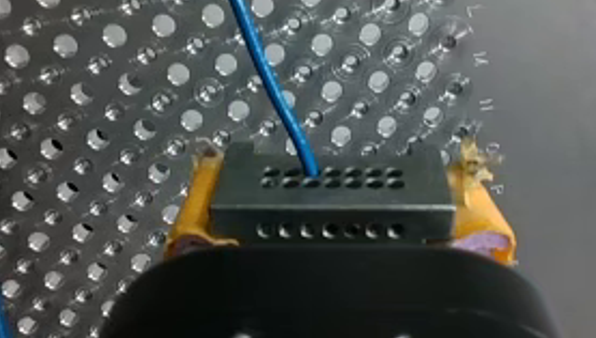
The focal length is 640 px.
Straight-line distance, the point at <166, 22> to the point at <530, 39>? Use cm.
14.7 centimeters
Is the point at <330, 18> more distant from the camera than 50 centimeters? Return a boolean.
false
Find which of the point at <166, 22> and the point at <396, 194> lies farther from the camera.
the point at <166, 22>
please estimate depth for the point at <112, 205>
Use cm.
28.6 centimeters
